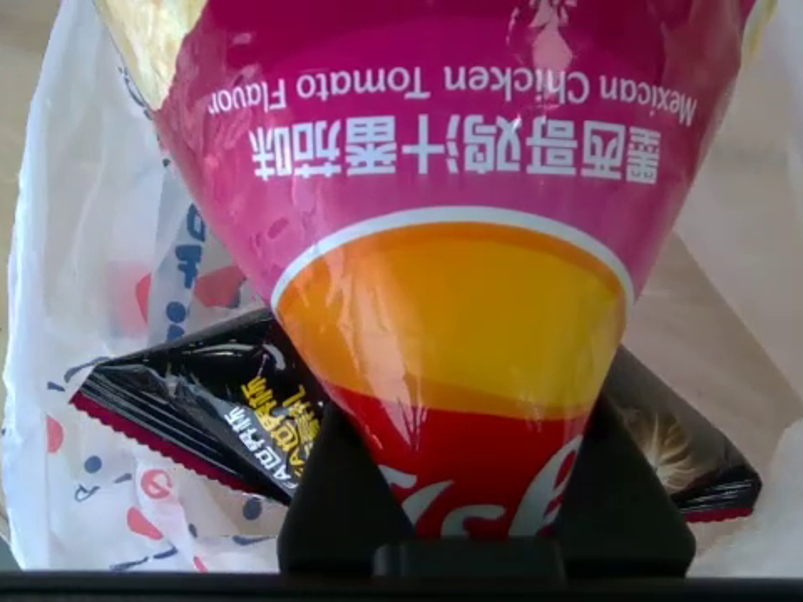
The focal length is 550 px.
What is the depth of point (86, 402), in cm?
11.6
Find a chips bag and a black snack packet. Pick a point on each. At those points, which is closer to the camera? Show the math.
Chips bag: pixel (437, 149), depth ≈ 5.8 cm
Black snack packet: pixel (213, 398), depth ≈ 11.3 cm
Comparison: 5.8 < 11.3
Answer: chips bag
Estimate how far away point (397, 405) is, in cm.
6.4
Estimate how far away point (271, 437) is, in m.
0.11
